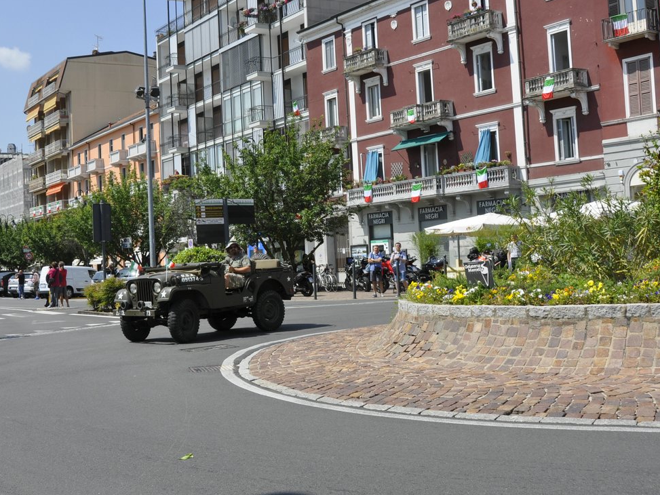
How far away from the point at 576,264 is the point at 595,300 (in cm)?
227

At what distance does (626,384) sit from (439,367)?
2.51 metres

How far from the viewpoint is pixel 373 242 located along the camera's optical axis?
4425 cm

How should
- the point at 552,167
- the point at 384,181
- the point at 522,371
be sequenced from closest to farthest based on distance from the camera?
1. the point at 522,371
2. the point at 552,167
3. the point at 384,181

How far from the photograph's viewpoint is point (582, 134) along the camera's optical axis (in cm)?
3488

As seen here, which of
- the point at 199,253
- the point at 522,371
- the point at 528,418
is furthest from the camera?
the point at 199,253

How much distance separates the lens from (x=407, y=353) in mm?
11632

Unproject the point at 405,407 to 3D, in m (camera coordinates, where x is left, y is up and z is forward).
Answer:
(-0.71, -1.49, 8.44)

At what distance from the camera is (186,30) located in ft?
196

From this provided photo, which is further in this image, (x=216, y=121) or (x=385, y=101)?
(x=216, y=121)

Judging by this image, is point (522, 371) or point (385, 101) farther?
point (385, 101)

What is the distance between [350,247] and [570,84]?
15681 millimetres

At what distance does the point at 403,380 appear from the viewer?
9.93m

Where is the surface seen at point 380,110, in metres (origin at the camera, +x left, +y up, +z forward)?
(-2.50, 6.87, 44.08)

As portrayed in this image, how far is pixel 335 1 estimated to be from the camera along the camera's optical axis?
4890 cm

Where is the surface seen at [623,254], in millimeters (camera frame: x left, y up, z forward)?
(-3865, -84, 12006)

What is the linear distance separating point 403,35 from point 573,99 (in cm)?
1055

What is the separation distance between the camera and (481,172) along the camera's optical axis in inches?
1470

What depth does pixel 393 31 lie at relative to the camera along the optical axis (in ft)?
141

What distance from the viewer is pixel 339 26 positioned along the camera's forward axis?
46.1 metres

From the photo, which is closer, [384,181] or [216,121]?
[384,181]

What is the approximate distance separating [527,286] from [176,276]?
7.67 metres

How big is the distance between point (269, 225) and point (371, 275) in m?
7.22
